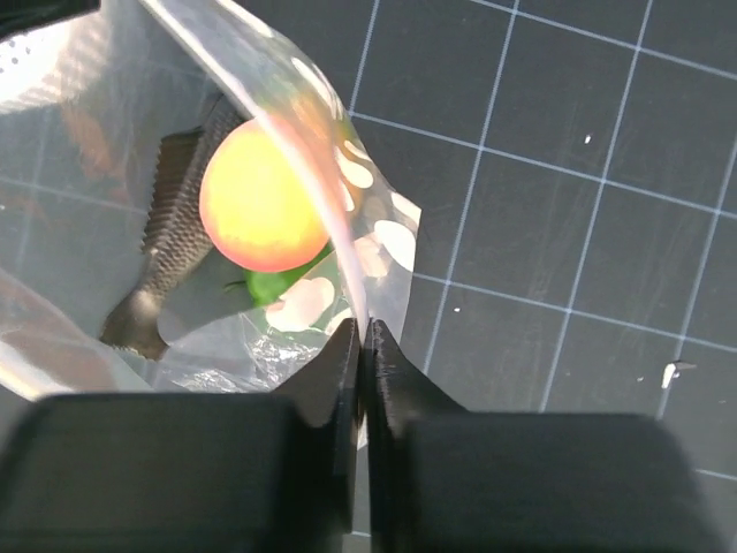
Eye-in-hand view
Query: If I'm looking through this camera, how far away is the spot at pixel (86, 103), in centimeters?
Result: 32.0
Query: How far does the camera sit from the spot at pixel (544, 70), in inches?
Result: 13.8
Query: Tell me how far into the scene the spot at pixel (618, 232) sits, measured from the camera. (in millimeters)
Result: 365
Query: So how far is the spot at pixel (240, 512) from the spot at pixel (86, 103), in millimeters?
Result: 377
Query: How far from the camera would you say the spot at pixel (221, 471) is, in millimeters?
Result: 31
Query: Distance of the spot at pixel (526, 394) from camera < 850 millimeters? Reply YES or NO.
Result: YES
